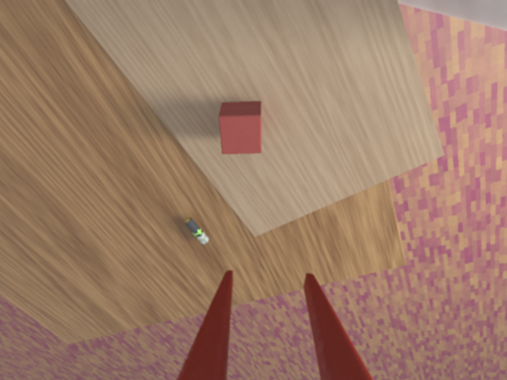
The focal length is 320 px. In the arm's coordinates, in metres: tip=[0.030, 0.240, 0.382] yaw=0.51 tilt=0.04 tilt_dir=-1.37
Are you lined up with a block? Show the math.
Block: at (240, 127)
Spot straight below the gripper: (261, 70)
Offset right in the image ~ -0.020 m
Offset up in the image ~ -0.050 m
Image right, in the arm's axes = (cos(yaw), sin(yaw)) = (cos(0.51), sin(0.51)) = (0.873, 0.488)
Image up, in the arm's axes = (-sin(yaw), cos(yaw)) = (-0.488, 0.873)
Move = offset right * image right + offset up * image up = -0.020 * (0.873, 0.488) + (-0.050) * (-0.488, 0.873) = (0.007, -0.053) m
Goal = tip + move = (0.030, 0.240) + (0.007, -0.053) = (0.037, 0.187) m
Length of the move = sqrt(0.007**2 + (-0.053)**2) = 0.053 m
Lined up (within 0.02 m)? 0.053 >= 0.02, so no
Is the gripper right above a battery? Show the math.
Battery: at (196, 230)
Spot straight below the gripper: (261, 70)
Offset right in the image ~ -0.089 m
Offset up in the image ~ -0.240 m
Image right, in the arm's axes = (cos(yaw), sin(yaw)) = (cos(0.51), sin(0.51)) = (0.873, 0.488)
Image up, in the arm's axes = (-sin(yaw), cos(yaw)) = (-0.488, 0.873)
Move = offset right * image right + offset up * image up = -0.089 * (0.873, 0.488) + (-0.240) * (-0.488, 0.873) = (0.039, -0.253) m
Goal = tip + move = (0.030, 0.240) + (0.039, -0.253) = (0.069, -0.013) m
Length of the move = sqrt(0.039**2 + (-0.253)**2) = 0.256 m
Lined up (within 0.02 m)? 0.256 >= 0.02, so no
